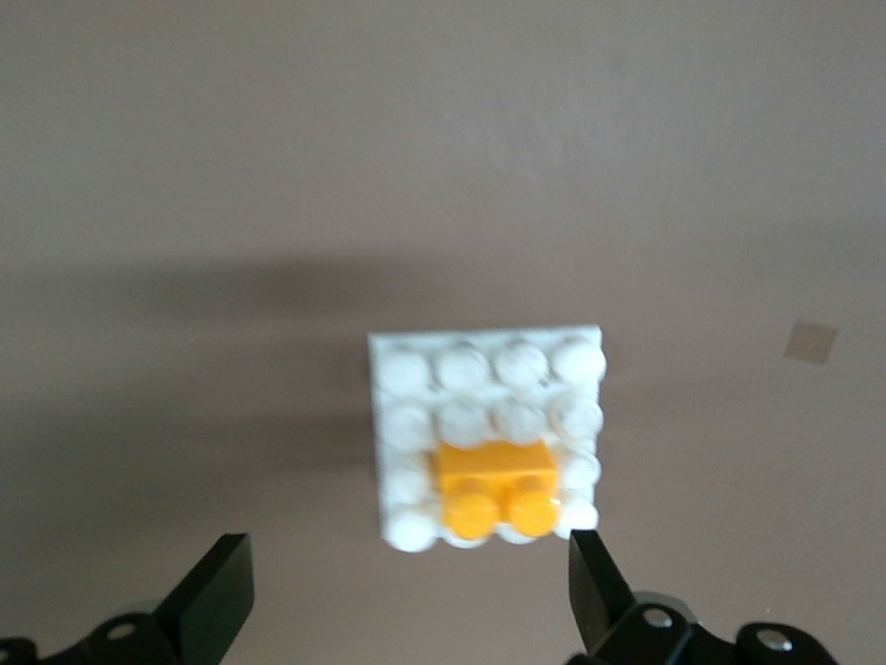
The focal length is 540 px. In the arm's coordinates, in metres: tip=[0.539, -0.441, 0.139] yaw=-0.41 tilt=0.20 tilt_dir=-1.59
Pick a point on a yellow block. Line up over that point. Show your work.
Yellow block: pixel (500, 481)
Going straight down, the gripper lands at: (408, 389)
Gap right in the image ≈ 0.044 m
Gap up in the image ≈ -0.040 m
Image right, in the arm's axes = (cos(yaw), sin(yaw)) = (cos(-0.41), sin(-0.41)) = (0.917, -0.399)
Image up, in the arm's axes = (-sin(yaw), cos(yaw)) = (0.399, 0.917)
Move = gap right × image right + gap up × image up = 0.044 × (0.917, -0.399) + (-0.040) × (0.399, 0.917) = (0.024, -0.054) m
New position = tip + move = (0.539, -0.441) + (0.024, -0.054) = (0.563, -0.495) m
Distance to move = √(0.024² + (-0.054)²) = 0.059 m
Already lined up (within 0.02 m)? 0.059 ≥ 0.02, so no
